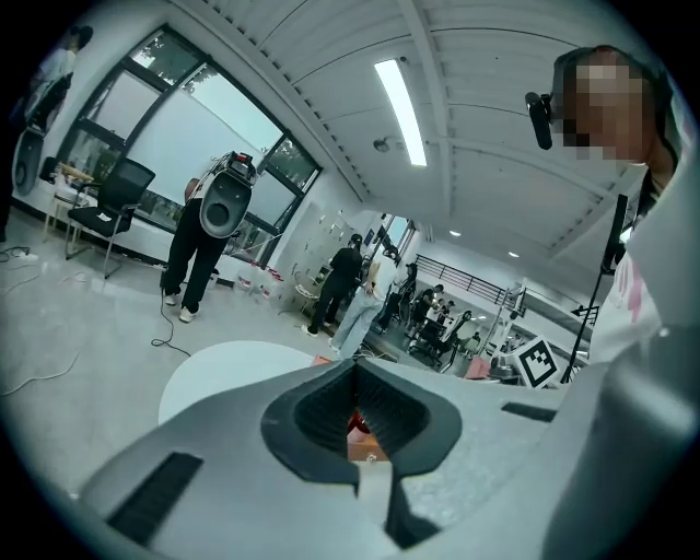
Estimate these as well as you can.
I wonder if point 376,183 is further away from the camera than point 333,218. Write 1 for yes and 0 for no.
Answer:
1
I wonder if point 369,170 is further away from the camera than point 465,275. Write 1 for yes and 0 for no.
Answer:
0
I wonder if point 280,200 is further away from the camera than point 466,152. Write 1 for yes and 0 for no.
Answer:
1
